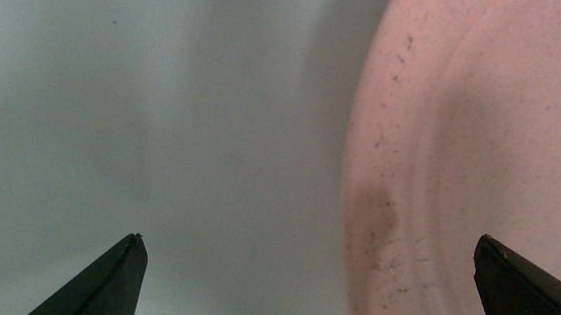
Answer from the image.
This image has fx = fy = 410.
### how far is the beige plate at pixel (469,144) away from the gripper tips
6.0 cm in a straight line.

